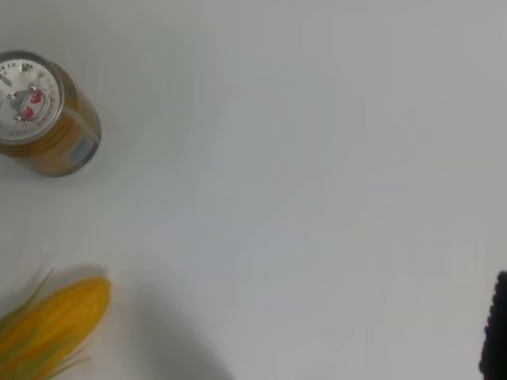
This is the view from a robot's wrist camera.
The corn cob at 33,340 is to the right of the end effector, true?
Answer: No
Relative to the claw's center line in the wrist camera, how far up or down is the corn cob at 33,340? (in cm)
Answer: Down 19.7 cm
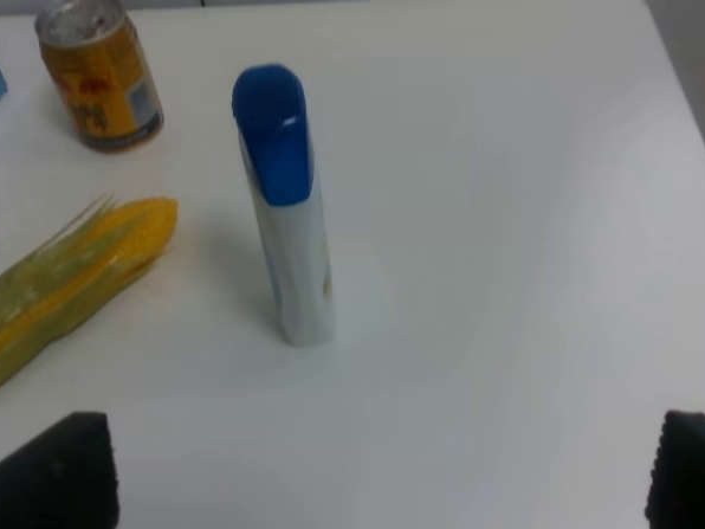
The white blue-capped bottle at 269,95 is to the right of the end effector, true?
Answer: No
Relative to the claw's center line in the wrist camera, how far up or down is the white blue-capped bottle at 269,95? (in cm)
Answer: Up 3.2 cm
